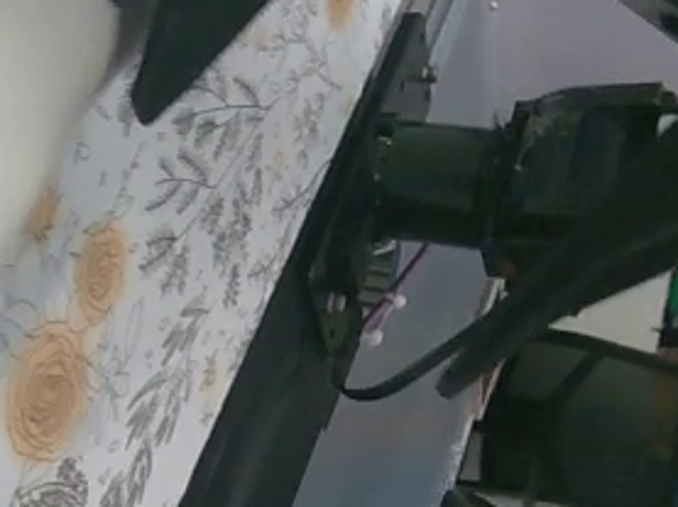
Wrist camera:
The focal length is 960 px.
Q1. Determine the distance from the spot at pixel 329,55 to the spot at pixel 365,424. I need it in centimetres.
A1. 25.5

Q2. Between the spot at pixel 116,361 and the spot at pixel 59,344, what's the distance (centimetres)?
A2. 3.5

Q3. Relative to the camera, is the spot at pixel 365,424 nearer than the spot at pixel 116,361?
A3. no

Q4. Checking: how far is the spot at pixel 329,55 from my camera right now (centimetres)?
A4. 45.5

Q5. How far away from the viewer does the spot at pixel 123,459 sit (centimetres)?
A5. 31.4

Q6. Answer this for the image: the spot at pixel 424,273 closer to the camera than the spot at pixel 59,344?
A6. no

